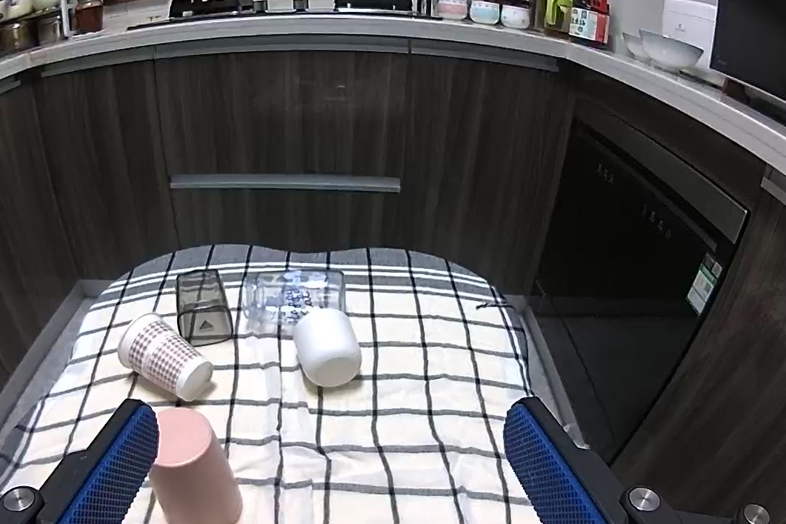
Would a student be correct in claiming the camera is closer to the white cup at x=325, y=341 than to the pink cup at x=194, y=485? no
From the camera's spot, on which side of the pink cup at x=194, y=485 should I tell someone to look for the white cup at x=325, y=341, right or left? right
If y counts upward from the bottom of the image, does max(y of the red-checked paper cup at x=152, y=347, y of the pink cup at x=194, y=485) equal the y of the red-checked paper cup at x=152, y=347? yes
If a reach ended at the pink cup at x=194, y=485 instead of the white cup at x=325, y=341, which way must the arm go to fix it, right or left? right
